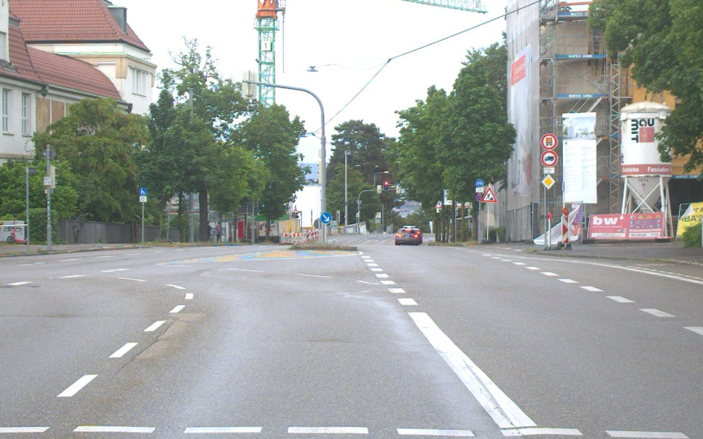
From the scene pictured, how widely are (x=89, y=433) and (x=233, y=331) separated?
26.3 feet

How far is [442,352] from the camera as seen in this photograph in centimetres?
1533

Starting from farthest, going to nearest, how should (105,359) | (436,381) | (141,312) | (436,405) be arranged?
(141,312) → (105,359) → (436,381) → (436,405)

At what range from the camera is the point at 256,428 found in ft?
33.3

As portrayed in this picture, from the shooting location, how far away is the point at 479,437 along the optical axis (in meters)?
9.75

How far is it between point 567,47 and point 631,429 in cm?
6980

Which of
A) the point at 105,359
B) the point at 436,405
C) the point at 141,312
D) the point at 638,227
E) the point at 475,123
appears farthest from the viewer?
the point at 475,123

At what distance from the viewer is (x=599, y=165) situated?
71942 millimetres

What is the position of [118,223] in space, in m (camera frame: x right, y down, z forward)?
(-12.38, 0.19, 79.81)

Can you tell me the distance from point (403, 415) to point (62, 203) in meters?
58.3

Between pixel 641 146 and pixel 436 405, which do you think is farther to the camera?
pixel 641 146

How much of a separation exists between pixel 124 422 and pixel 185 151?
223ft

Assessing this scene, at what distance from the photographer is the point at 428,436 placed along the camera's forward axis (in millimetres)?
9857

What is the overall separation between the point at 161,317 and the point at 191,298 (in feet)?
12.0

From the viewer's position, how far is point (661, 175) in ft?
232

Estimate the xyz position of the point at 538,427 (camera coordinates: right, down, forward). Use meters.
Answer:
(1.27, 1.40, 10.21)

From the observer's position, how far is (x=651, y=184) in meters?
71.0

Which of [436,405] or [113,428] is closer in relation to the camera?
[113,428]

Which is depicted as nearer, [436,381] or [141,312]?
[436,381]

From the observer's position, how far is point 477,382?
12833mm

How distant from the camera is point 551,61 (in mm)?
76046

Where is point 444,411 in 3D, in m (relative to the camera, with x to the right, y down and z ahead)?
(0.67, 1.39, 10.97)

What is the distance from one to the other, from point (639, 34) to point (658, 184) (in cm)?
1966
